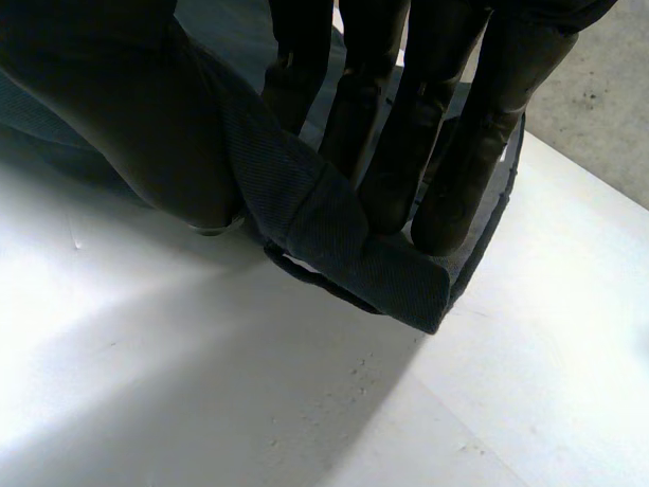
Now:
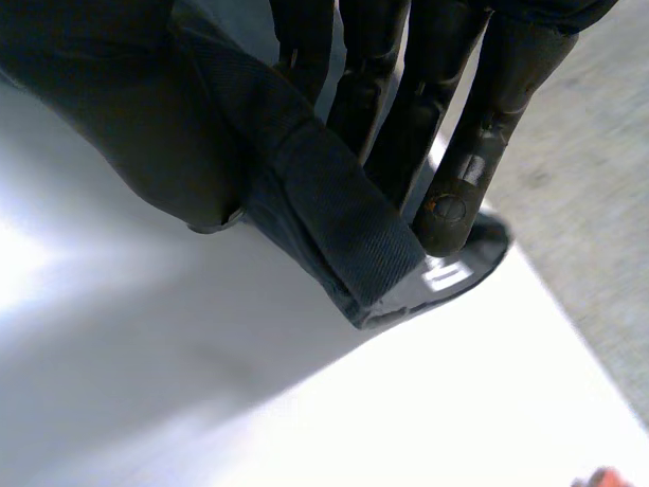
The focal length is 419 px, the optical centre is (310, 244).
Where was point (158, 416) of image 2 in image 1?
[355, 326]
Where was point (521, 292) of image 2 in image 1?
[615, 208]
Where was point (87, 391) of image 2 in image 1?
[291, 311]
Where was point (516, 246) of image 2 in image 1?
[590, 172]
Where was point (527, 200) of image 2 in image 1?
[586, 124]
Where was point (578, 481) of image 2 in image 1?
out of view
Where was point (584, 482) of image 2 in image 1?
out of view
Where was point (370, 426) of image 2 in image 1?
[535, 323]
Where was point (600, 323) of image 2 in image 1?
out of view
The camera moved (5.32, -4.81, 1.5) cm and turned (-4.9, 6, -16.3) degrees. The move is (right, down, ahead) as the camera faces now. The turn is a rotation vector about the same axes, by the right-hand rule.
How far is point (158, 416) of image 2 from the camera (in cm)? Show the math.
Same point in image 1: (355, 326)
Lens distortion: small
Corrected for the turn = (355, 326) rotated by (4.9, -6, 16.3) degrees = (292, 293)
Parallax in x = 292 - 158 = 134 px
Pixels from centre = 292 - 310 = -18 px
Depth = (focal length * move right - pixels from centre * move ahead) / parallax = (419 * 5.32 - (-18) * 1.5) / 134 = (2229.08 - (-27)) / 134 = 2256.08 / 134 = 16.8 cm
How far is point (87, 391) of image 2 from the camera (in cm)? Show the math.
Same point in image 1: (291, 311)
Lens distortion: small
Corrected for the turn = (291, 311) rotated by (4.9, -6, 16.3) degrees = (234, 261)
Parallax in x = 234 - 87 = 147 px
Pixels from centre = 234 - 310 = -76 px
Depth = (focal length * move right - pixels from centre * move ahead) / parallax = (419 * 5.32 - (-76) * 1.5) / 147 = (2229.08 - (-114)) / 147 = 2343.08 / 147 = 15.9 cm
